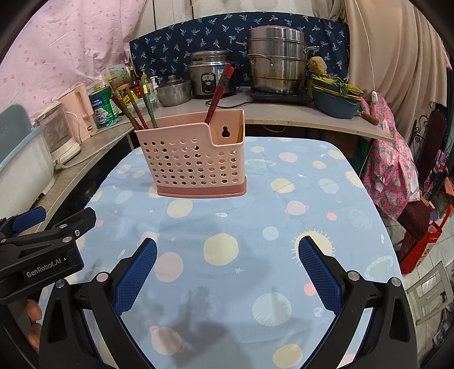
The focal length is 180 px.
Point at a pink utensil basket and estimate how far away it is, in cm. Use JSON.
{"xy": [196, 159], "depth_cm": 28.4}
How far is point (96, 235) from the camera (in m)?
0.276
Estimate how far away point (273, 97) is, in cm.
66.7
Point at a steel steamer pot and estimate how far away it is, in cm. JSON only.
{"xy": [278, 50], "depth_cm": 52.1}
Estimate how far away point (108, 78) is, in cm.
73.9
